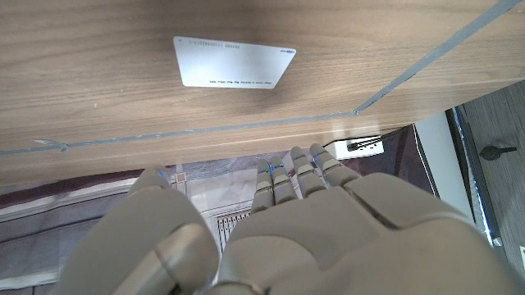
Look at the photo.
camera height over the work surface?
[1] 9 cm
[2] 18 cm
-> 1
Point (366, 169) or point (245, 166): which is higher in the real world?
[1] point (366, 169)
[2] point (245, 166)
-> 1
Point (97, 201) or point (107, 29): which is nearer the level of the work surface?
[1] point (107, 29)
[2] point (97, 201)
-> 1
